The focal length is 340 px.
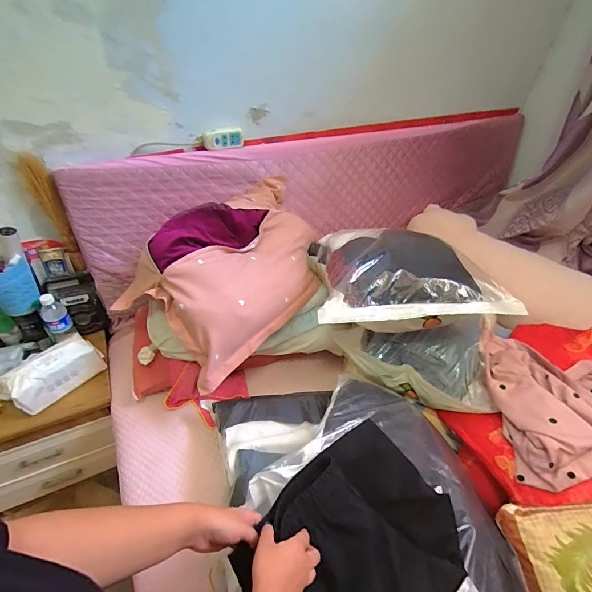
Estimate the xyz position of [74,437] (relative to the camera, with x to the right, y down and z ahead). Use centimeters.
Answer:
(-65.5, 41.9, 102.3)

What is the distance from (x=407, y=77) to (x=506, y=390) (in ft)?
3.87

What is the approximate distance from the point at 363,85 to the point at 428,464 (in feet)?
4.04

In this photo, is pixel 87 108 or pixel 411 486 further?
pixel 87 108

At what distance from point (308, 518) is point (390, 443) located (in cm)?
19.5

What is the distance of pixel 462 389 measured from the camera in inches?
33.40

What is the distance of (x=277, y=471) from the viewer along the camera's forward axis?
23.38 inches

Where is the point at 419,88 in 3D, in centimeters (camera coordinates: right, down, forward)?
(49.6, -83.5, 138.6)

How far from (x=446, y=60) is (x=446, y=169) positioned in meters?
0.41

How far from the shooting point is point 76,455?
1.07 m

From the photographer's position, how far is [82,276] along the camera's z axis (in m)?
1.05

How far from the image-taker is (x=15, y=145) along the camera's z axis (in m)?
0.86

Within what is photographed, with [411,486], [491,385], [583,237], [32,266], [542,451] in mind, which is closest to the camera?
[411,486]

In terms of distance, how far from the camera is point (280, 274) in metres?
0.92

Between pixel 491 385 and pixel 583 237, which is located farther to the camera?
pixel 583 237

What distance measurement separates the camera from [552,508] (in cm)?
59.2

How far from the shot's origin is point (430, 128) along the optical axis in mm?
1278

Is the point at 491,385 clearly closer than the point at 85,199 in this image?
Yes

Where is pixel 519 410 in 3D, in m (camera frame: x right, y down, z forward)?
(0.475, 0.244, 0.732)

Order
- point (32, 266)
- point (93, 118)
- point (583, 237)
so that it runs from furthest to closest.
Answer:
point (583, 237) → point (32, 266) → point (93, 118)

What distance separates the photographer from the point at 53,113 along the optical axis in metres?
0.86

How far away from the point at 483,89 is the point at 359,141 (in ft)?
2.41

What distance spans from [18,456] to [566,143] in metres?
1.90
